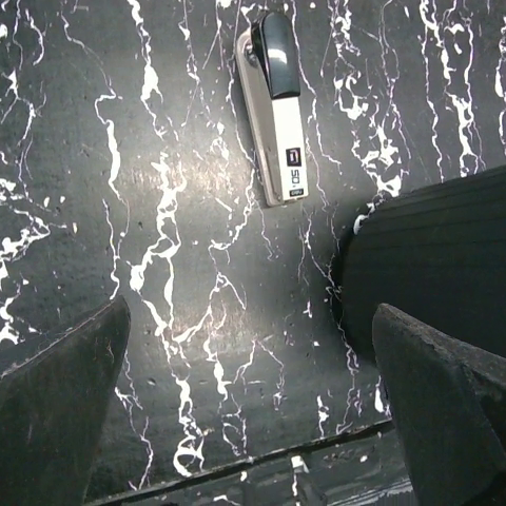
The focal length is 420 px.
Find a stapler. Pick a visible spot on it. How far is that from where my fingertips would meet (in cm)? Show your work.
Where the fingertips would meet: at (248, 308), depth ≈ 14.9 cm
Stapler: at (267, 60), depth ≈ 31.2 cm
Forward = object depth - fingertip depth = 31.2 - 14.9 = 16.3 cm
Right of the fingertips ≈ 1.2 cm
Down from the fingertips ≈ -16.7 cm
Straight-line distance = sqrt(forward^2 + right^2 + down^2) = sqrt(16.3^2 + 1.2^2 + (-16.7)^2) = 23.4 cm
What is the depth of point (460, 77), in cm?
42.8
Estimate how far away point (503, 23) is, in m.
0.439
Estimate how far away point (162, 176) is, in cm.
34.7
